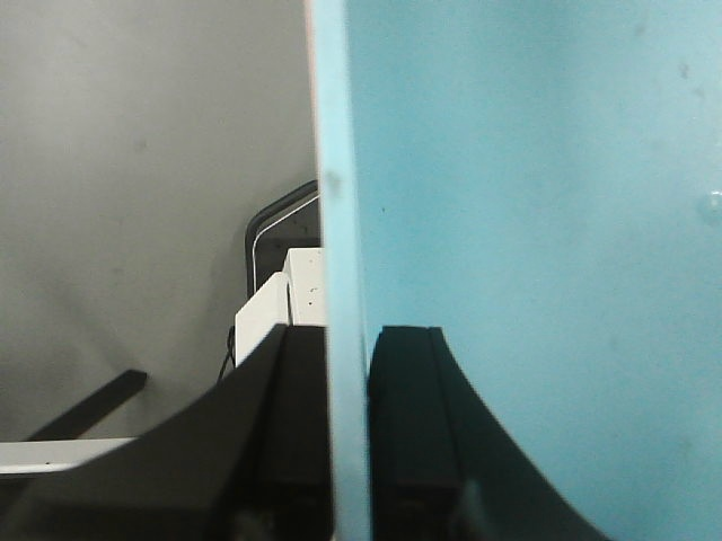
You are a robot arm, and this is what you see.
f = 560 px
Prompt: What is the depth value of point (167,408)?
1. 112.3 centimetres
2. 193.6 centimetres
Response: 1.

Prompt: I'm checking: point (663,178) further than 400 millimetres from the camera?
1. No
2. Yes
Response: 1.

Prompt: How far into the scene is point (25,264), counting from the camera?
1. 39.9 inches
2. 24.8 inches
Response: 1.

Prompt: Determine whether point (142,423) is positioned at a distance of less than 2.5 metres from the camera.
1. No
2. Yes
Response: 2.

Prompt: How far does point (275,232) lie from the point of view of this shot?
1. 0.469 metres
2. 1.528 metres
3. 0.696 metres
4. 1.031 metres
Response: 4.

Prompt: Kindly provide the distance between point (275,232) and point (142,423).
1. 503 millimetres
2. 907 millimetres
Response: 1.

